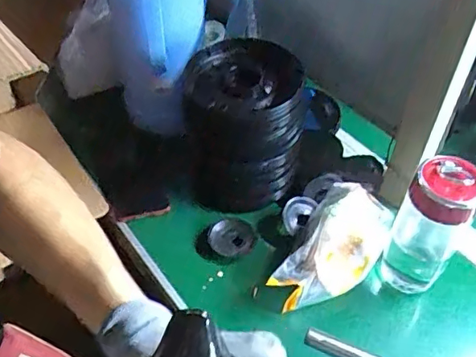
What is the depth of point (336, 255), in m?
0.606
